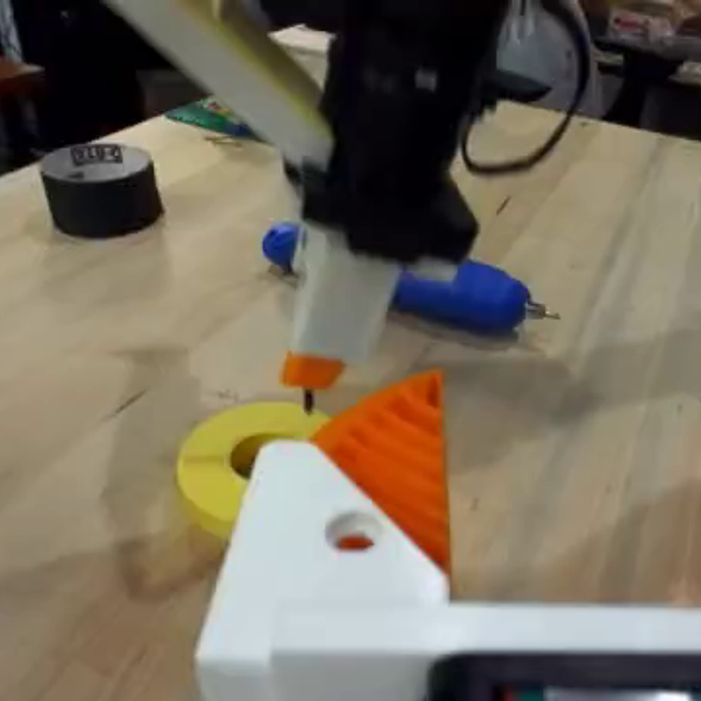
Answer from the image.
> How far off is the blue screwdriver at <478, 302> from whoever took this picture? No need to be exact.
The camera is 48 centimeters from the blue screwdriver at <478, 302>.
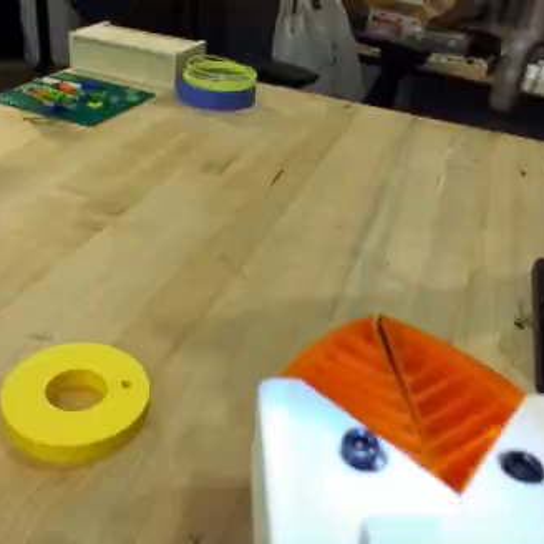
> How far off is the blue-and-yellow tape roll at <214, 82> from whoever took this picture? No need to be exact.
The camera is 86 centimeters from the blue-and-yellow tape roll at <214, 82>.
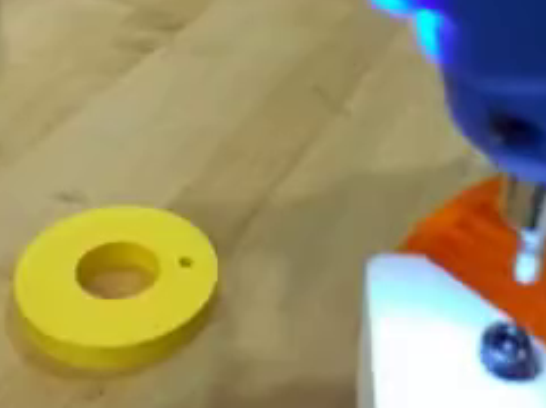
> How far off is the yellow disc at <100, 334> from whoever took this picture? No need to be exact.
The camera is 34 centimeters from the yellow disc at <100, 334>.
